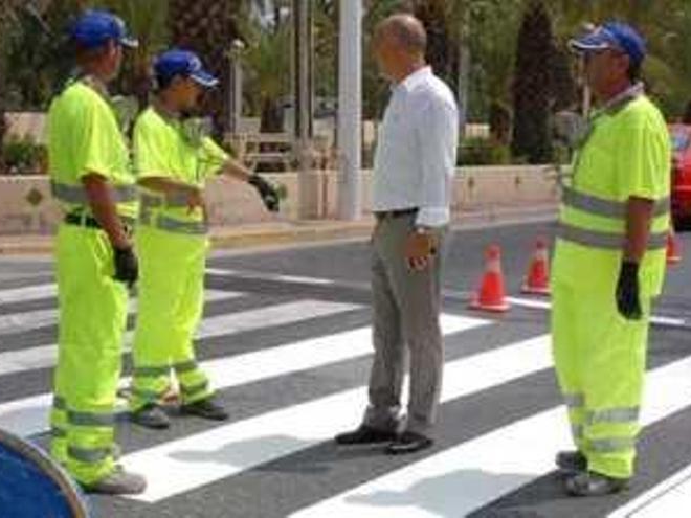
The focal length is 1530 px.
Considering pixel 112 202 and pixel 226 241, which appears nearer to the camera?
pixel 112 202

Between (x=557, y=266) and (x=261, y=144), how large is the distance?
18.7 meters

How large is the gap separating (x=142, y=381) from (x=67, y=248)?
1.59 metres

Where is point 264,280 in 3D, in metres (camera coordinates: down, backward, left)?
(0.20, -14.15, 0.75)

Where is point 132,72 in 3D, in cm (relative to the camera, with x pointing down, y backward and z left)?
(-421, -3465, 482)

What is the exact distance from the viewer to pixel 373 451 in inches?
283

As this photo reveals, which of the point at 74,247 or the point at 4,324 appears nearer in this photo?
the point at 74,247

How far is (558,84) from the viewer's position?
105ft

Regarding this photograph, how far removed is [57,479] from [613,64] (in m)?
3.67

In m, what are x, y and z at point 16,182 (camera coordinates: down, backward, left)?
(-0.88, -17.61, 3.78)

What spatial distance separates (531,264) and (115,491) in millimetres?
8327

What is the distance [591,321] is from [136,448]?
223 centimetres

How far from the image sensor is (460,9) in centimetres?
2936

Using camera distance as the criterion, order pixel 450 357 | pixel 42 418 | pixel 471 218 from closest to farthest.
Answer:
pixel 42 418
pixel 450 357
pixel 471 218

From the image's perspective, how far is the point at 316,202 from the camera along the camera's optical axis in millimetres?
21221

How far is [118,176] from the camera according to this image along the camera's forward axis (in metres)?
6.13

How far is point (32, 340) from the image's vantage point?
10.4m

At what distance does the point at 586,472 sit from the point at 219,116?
16310 mm

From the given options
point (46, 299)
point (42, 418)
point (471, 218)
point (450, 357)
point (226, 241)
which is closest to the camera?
point (42, 418)

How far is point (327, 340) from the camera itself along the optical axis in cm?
1067

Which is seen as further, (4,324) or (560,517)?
(4,324)

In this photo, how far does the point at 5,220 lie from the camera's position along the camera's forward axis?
57.6 ft

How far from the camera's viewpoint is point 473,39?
140 feet
